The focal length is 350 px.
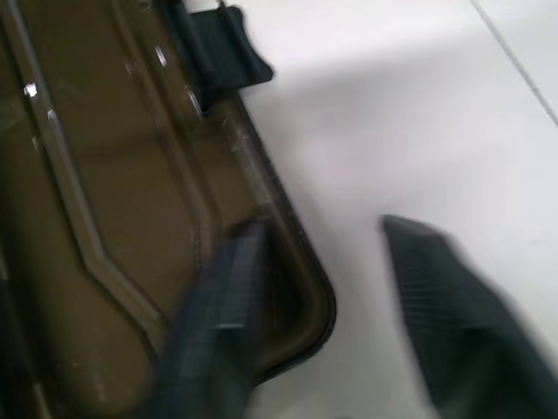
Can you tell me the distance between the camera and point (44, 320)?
0.266 feet

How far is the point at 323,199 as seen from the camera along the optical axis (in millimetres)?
111

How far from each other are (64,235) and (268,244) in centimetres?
5.2

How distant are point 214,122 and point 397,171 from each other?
0.063 meters

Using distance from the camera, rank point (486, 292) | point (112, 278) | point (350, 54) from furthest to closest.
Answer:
point (350, 54) → point (112, 278) → point (486, 292)

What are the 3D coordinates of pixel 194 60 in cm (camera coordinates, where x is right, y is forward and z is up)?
(-2.4, 10.2, 4.4)

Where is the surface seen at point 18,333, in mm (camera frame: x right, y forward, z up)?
(-60, 80, -29)

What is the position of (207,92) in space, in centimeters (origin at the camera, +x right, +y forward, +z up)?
(-2.0, 10.1, 3.4)

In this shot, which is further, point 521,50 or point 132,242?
point 521,50

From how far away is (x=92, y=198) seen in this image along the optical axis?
9.2 cm

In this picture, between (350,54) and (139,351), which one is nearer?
(139,351)

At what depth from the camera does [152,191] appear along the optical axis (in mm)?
96

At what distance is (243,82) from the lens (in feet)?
0.372

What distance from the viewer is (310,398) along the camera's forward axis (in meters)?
0.083

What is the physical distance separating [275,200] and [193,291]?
0.130ft

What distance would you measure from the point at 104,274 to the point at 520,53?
189mm

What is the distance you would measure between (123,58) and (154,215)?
0.050 metres

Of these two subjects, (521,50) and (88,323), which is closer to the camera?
(88,323)

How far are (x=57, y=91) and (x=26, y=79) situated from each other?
0.011 m

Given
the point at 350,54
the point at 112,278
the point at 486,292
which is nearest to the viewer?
the point at 486,292

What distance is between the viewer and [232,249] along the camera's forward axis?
0.259 ft

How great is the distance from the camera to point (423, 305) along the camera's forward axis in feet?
0.233

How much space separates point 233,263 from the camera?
0.074 m
